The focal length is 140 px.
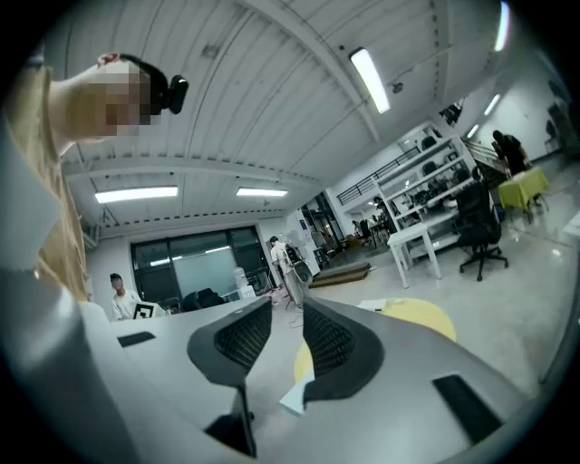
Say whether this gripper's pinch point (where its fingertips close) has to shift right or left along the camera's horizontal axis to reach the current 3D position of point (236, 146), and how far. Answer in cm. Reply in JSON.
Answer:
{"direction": "left", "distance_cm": 85.2}

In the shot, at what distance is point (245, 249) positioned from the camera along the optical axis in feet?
14.382

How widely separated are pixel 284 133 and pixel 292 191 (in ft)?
7.148

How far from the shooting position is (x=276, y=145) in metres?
2.264

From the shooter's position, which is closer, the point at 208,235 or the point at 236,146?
the point at 236,146

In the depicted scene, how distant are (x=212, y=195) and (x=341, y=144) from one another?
10.468 feet

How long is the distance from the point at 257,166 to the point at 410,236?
295.2cm

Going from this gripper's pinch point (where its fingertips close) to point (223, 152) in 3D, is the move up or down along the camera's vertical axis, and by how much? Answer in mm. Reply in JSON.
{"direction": "up", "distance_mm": 1313}

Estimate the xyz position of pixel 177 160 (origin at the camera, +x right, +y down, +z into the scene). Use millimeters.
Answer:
(-1681, -1024, 1594)

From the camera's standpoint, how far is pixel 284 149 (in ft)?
7.979

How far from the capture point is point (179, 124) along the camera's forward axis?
1197mm

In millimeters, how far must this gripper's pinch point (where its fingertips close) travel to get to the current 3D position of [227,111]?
2145

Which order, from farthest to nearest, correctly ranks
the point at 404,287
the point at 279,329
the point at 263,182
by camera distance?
the point at 263,182 > the point at 279,329 > the point at 404,287

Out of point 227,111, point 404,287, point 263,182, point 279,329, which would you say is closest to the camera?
point 227,111

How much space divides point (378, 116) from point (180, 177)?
3994 mm

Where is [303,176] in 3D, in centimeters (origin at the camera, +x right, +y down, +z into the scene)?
(40.2, -144.3, 360.6)

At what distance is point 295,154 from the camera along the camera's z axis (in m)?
2.668

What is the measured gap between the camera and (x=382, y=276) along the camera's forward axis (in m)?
2.566

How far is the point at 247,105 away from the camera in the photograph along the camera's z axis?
4.531 feet

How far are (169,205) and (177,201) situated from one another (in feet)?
0.700

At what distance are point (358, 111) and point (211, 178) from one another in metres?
3.078

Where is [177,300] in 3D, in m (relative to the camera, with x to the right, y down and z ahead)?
(-2.799, 1.810, 2.627)

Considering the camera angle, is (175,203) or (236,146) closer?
(236,146)

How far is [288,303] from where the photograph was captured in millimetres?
3330

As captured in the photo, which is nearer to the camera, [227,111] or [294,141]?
[227,111]

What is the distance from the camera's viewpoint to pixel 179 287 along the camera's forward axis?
110.16 inches

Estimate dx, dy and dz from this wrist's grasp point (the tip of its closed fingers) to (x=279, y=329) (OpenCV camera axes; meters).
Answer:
(-0.164, 1.876, 2.151)
